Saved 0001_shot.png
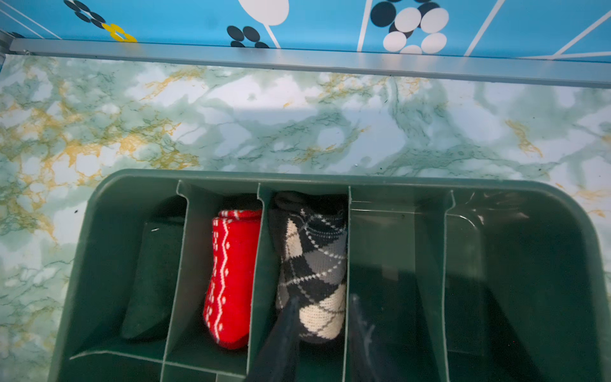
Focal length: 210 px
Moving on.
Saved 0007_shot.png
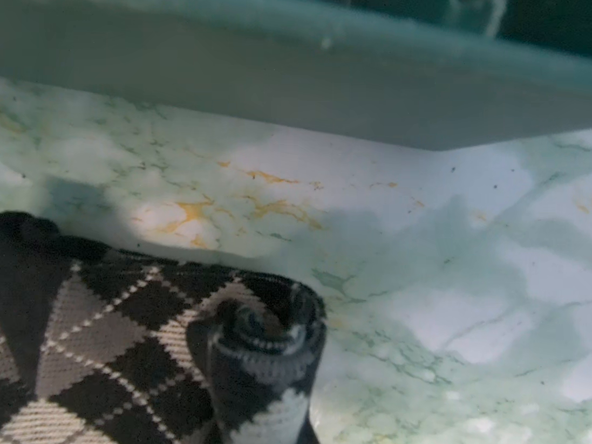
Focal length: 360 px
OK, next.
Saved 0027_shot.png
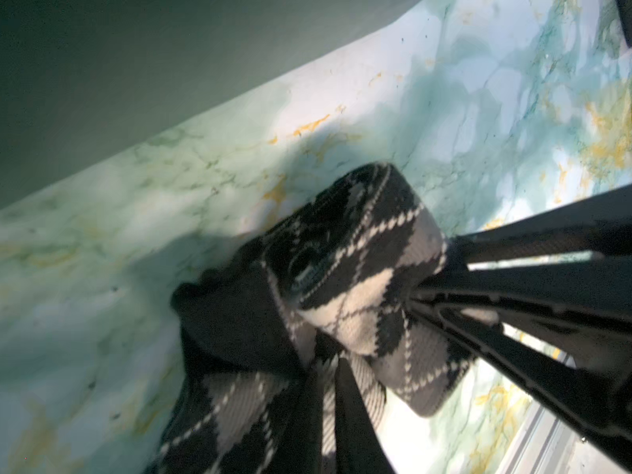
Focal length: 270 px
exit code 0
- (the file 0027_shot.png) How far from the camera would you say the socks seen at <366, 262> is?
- It's 0.080 m away.
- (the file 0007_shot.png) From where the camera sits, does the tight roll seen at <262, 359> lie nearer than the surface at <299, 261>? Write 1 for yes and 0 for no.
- 1
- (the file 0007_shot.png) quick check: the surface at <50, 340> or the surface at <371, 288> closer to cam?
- Should be the surface at <50, 340>.
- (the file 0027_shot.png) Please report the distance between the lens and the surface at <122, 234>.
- The surface at <122, 234> sits about 0.082 m away.
